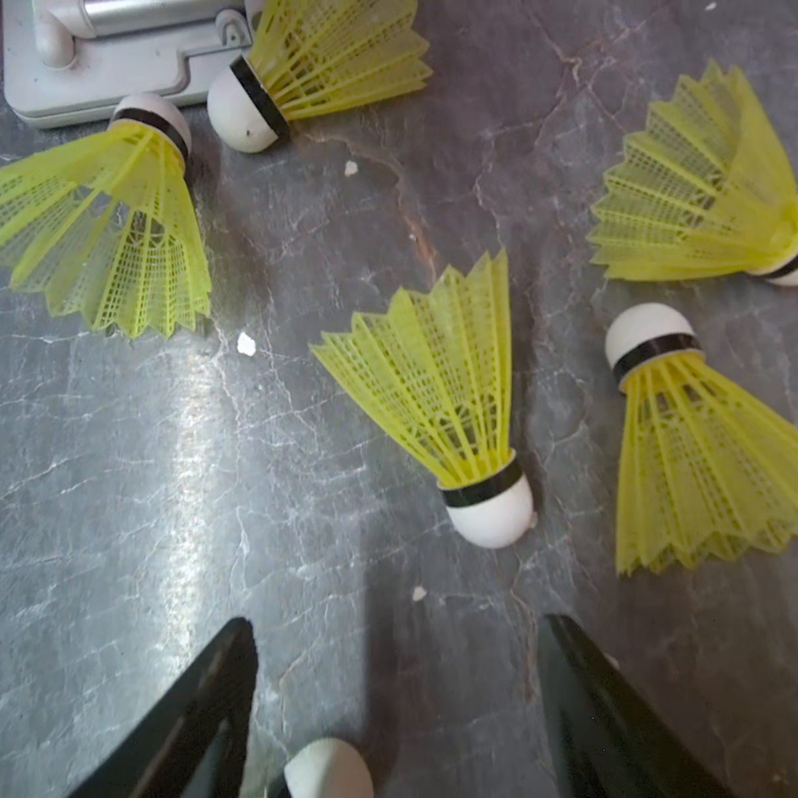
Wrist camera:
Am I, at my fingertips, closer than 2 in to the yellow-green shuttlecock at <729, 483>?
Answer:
No
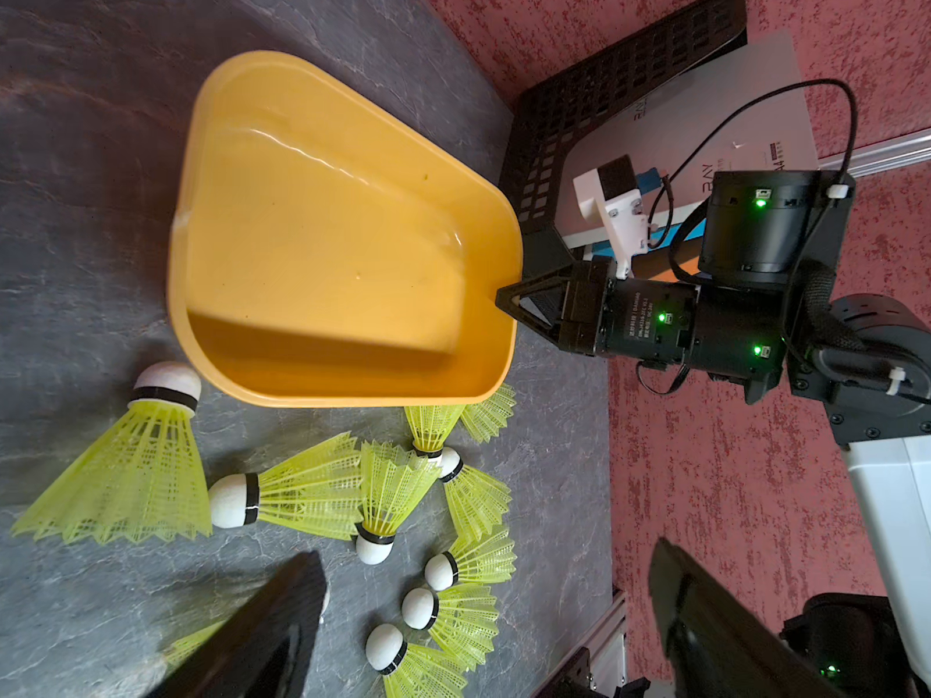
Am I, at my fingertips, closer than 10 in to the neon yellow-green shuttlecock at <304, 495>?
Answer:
Yes
